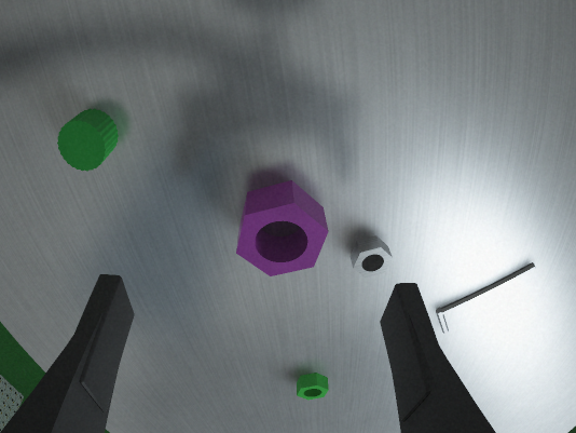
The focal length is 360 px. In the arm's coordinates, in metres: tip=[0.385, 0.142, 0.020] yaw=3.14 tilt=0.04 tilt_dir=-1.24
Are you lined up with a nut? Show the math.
Nut: pixel (287, 246)
Where the gripper would land: (261, 214)
Error right in the picture ≈ 0.011 m
Error up in the picture ≈ -0.011 m
Picture right, in the arm's axes = (cos(yaw), sin(yaw)) = (cos(3.14), sin(3.14)) = (-1.000, 0.002)
Picture up, in the arm's axes = (-sin(yaw), cos(yaw)) = (-0.002, -1.000)
Move = error right × picture right + error up × picture up = 0.011 × (-1.000, 0.002) + (-0.011) × (-0.002, -1.000) = (-0.011, 0.011) m
Goal = tip + move = (0.385, 0.142) + (-0.011, 0.011) = (0.374, 0.153) m
Distance to move = √((-0.011)² + 0.011²) = 0.016 m
Lined up (within 0.02 m)? 0.016 < 0.02, so yes
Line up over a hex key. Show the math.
Hex key: pixel (479, 294)
Where the gripper would land: (261, 214)
Error right in the picture ≈ 0.124 m
Error up in the picture ≈ -0.047 m
Picture right, in the arm's axes = (cos(yaw), sin(yaw)) = (cos(3.14), sin(3.14)) = (-1.000, 0.002)
Picture up, in the arm's axes = (-sin(yaw), cos(yaw)) = (-0.002, -1.000)
Move = error right × picture right + error up × picture up = 0.124 × (-1.000, 0.002) + (-0.047) × (-0.002, -1.000) = (-0.124, 0.047) m
Goal = tip + move = (0.385, 0.142) + (-0.124, 0.047) = (0.261, 0.189) m
Distance to move = √((-0.124)² + 0.047²) = 0.133 m
Lined up already (within 0.02 m)? 0.133 ≥ 0.02, so no
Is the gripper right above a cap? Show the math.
Cap: pixel (87, 139)
Where the gripper would land: (261, 214)
Error right in the picture ≈ -0.064 m
Error up in the picture ≈ 0.039 m
Picture right, in the arm's axes = (cos(yaw), sin(yaw)) = (cos(3.14), sin(3.14)) = (-1.000, 0.002)
Picture up, in the arm's axes = (-sin(yaw), cos(yaw)) = (-0.002, -1.000)
Move = error right × picture right + error up × picture up = -0.064 × (-1.000, 0.002) + 0.039 × (-0.002, -1.000) = (0.064, -0.039) m
Goal = tip + move = (0.385, 0.142) + (0.064, -0.039) = (0.449, 0.103) m
Distance to move = √(0.064² + (-0.039)²) = 0.075 m
Lined up (within 0.02 m)? 0.075 ≥ 0.02, so no
